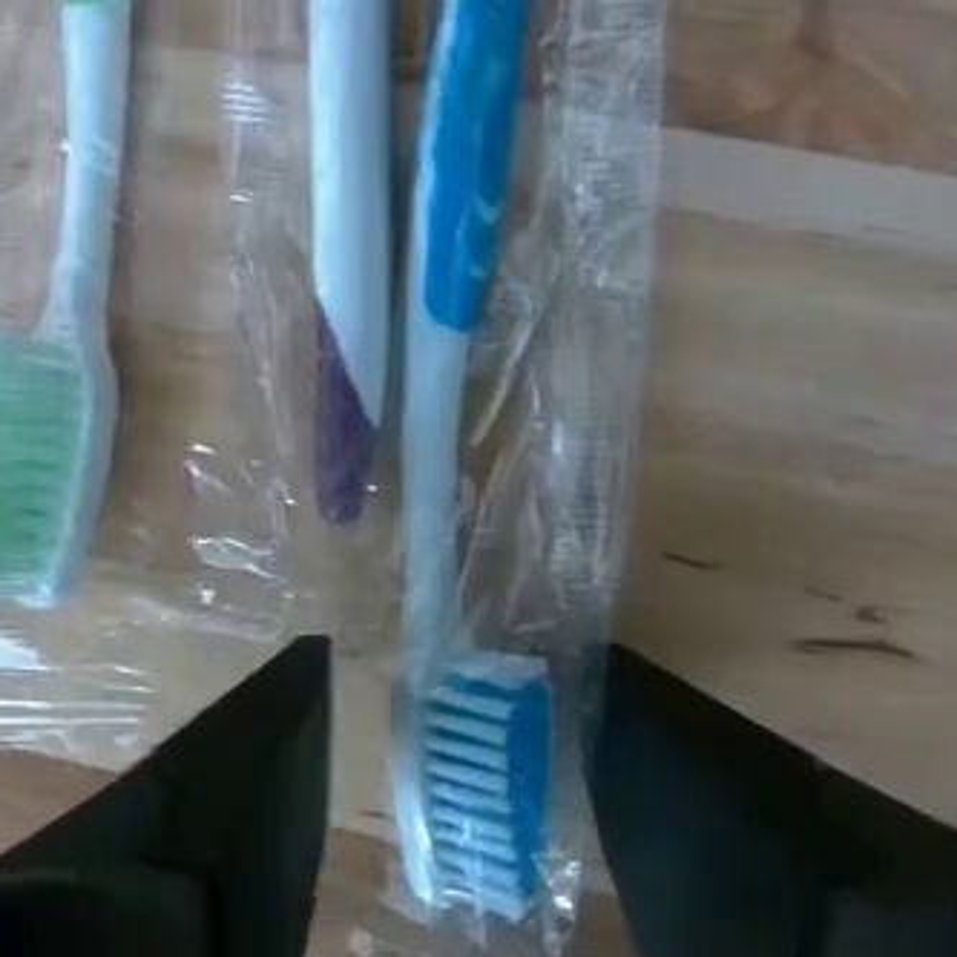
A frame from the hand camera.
If the photo is trimmed a little at a time from the top, which of the wrapped toothbrushes at (449,403) or the blue brush at (475,791) gets cut off first?
=> the wrapped toothbrushes
After rotating the image 180 degrees, would the wrapped toothbrushes at (449,403) be shown higher than the blue brush at (475,791)?
=> no
